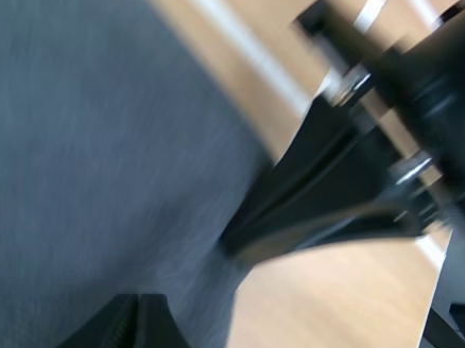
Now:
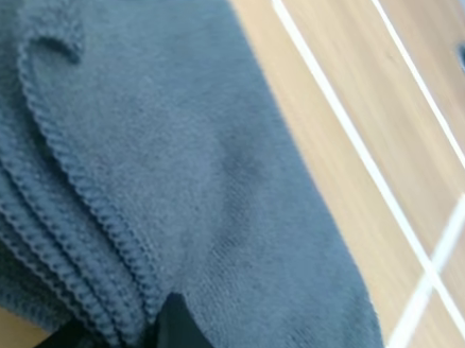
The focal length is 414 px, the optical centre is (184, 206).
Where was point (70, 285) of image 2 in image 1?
moved
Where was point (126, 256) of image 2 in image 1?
moved
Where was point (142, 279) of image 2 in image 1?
moved
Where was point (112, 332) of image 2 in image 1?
moved
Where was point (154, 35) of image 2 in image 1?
out of view
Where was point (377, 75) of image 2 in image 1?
out of view
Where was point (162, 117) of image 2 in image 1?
out of view
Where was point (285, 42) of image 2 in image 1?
out of view
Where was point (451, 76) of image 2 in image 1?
out of view
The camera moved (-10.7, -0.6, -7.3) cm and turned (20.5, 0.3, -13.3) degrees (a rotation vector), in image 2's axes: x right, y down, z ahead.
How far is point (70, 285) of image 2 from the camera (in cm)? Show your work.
Same point in image 1: it moved, so can't triangulate
Depth by eye: about 9.8 cm
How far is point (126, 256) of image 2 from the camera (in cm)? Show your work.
Same point in image 1: it moved, so can't triangulate
Depth by eye: about 10.7 cm
